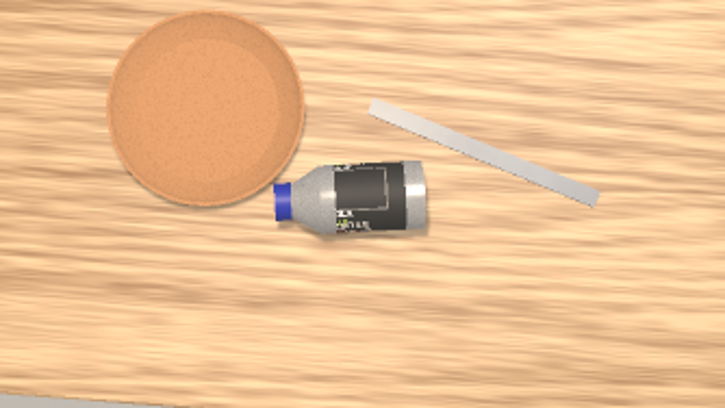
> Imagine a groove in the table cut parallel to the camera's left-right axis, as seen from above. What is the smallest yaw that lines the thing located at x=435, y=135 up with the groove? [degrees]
about 23 degrees
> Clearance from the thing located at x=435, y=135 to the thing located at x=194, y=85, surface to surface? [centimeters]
about 5.3 centimetres
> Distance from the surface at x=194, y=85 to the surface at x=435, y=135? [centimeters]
about 20.1 centimetres
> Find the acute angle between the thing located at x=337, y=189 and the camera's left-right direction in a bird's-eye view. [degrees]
about 3 degrees
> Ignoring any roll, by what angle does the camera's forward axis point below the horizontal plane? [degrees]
about 85 degrees
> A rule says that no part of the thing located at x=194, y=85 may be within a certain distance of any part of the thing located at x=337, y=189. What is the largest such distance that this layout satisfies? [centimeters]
about 0.7 centimetres
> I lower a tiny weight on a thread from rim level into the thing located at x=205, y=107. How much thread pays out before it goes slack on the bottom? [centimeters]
about 1.3 centimetres
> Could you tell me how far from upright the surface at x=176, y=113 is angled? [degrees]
about 90 degrees
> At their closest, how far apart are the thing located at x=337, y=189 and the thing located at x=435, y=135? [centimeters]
about 2.7 centimetres
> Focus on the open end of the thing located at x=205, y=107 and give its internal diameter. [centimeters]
about 15.4 centimetres
